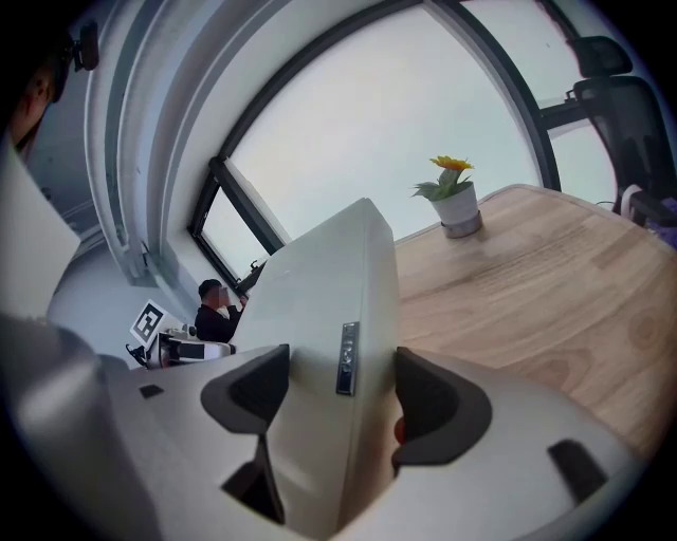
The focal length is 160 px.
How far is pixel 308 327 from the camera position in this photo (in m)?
0.104

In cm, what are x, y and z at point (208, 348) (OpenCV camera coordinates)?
(-16.6, 10.0, 15.6)

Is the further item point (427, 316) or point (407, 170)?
point (407, 170)

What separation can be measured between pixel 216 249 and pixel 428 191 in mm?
1897

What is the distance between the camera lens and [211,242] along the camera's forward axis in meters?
1.413

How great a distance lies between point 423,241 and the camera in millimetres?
417

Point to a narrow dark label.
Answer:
(346,359)

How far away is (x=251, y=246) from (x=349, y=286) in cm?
142.3

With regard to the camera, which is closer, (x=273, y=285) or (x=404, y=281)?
(x=273, y=285)

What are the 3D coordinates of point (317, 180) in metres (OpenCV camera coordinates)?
(-0.132, -0.512, 0.848)

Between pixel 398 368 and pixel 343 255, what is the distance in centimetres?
8.2

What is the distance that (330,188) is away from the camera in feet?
2.810

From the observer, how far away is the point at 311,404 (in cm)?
7.4

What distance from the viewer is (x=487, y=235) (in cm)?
26.5

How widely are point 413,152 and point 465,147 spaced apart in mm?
272

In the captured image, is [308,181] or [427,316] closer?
[427,316]

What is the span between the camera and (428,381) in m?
0.053

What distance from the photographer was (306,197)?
92.4 centimetres
